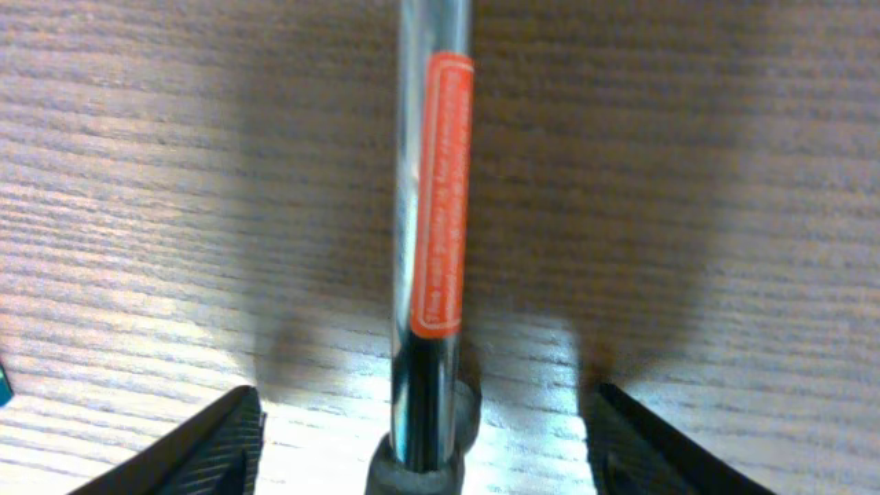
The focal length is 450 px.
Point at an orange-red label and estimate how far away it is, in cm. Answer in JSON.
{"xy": [437, 277], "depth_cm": 5.6}
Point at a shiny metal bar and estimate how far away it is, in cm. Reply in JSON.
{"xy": [417, 398], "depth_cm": 6.0}
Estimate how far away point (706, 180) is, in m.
0.08
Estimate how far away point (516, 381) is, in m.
0.10
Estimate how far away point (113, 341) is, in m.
0.10
